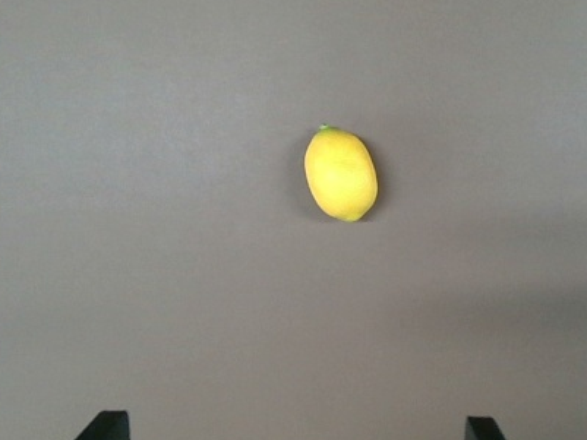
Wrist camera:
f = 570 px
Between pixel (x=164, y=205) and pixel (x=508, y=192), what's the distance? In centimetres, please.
about 34.3 cm
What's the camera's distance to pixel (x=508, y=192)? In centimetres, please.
about 54.4 cm
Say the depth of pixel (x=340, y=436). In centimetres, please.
about 58.6 cm
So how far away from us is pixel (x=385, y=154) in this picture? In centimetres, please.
about 55.4 cm
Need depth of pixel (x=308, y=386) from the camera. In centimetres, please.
about 58.5 cm
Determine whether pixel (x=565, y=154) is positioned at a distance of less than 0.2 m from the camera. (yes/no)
no
